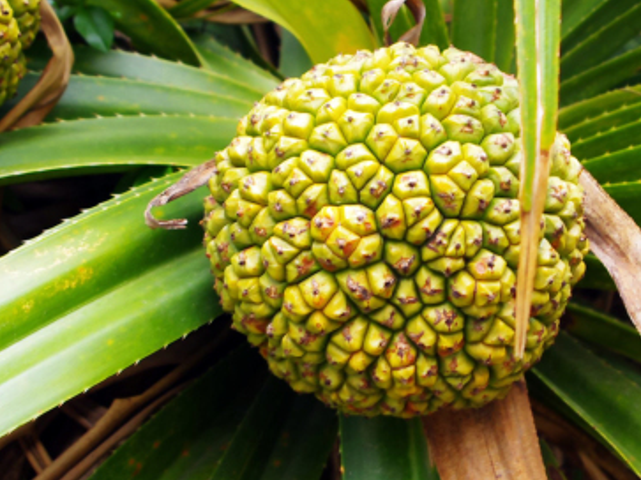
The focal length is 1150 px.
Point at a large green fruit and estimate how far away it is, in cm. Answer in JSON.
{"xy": [387, 232], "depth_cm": 51.9}
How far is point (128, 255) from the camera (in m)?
0.595
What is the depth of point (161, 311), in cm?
57.5
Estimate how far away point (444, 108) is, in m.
0.533
